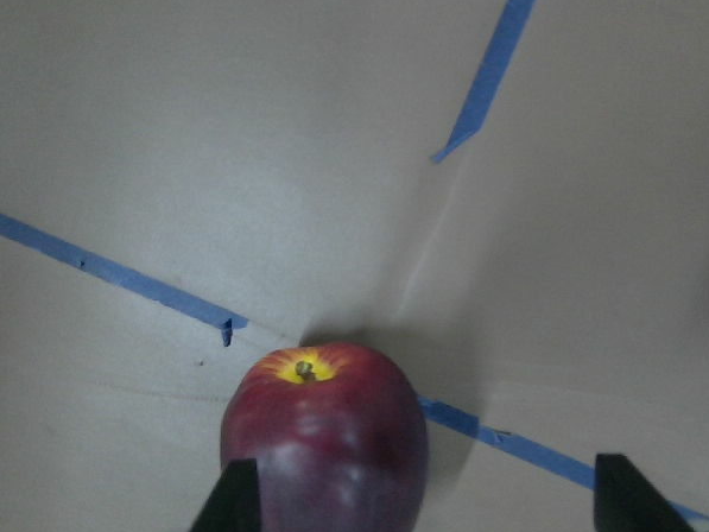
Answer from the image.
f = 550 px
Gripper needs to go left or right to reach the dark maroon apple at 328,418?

The answer is left.

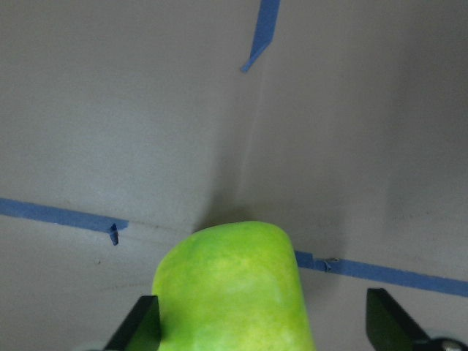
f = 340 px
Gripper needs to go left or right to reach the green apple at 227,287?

The answer is left.

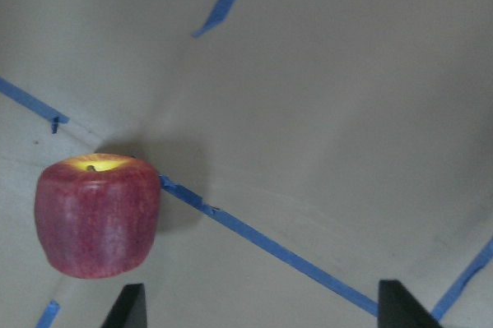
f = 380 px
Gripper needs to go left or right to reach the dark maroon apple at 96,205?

The answer is left.

